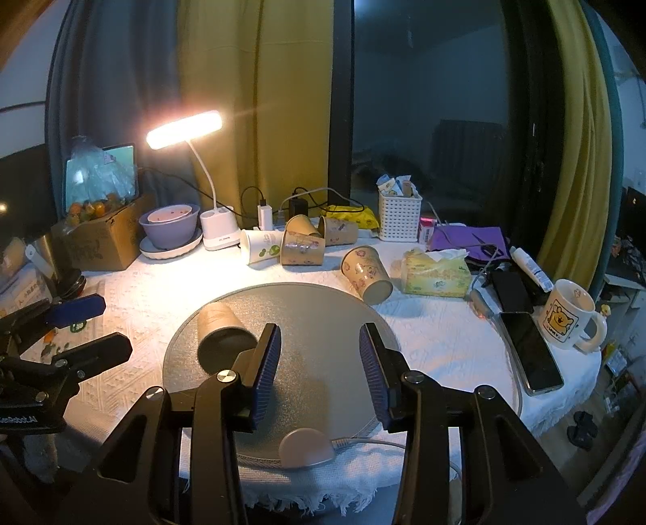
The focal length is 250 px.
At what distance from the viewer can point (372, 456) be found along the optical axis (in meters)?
0.183

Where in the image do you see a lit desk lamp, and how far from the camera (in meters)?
[184,129], 0.367 meters

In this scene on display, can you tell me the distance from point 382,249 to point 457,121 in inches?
22.04

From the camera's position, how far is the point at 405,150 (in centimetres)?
67.3

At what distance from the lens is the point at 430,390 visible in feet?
0.226

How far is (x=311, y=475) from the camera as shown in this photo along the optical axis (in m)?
0.168

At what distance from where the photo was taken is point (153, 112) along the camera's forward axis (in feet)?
1.487

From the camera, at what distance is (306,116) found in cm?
51.0

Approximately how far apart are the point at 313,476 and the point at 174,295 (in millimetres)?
376

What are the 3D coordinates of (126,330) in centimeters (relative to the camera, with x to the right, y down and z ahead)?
(-31.8, 10.8, 30.6)

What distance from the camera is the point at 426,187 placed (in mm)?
753

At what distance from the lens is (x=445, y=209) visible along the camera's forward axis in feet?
2.671

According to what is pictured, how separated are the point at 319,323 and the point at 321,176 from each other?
403 mm

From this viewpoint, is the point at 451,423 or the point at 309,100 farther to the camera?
the point at 309,100

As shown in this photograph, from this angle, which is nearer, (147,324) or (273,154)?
(147,324)

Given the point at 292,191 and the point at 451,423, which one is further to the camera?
the point at 292,191

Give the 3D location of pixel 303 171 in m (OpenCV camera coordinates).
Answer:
(-0.042, -0.232, 0.594)

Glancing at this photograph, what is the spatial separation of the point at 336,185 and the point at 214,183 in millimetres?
326
